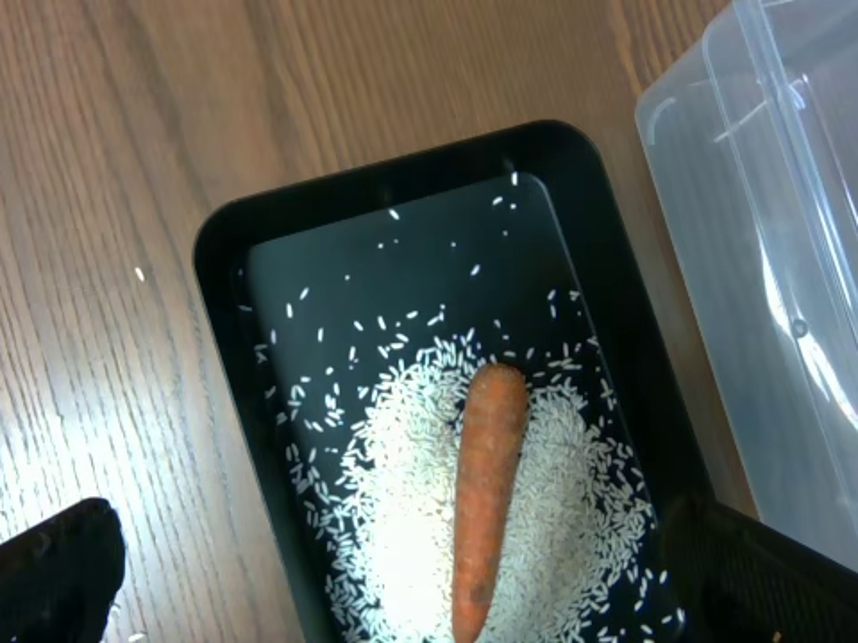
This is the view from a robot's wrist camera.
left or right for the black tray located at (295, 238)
left
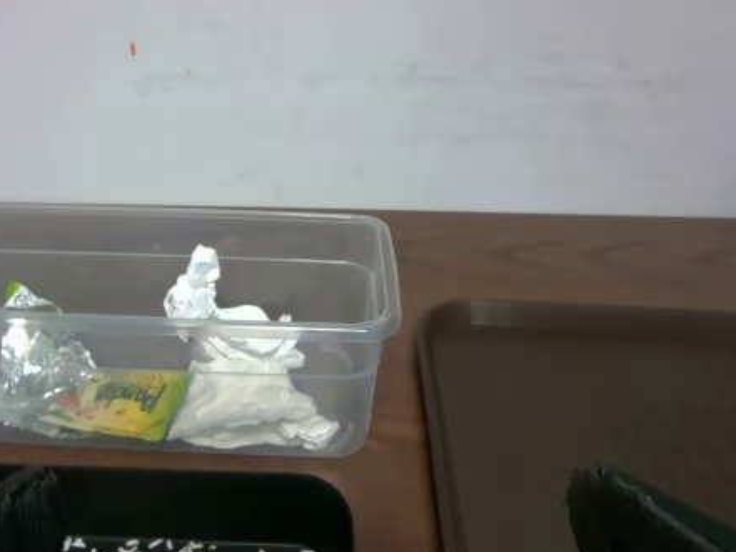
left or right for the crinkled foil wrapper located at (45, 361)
left
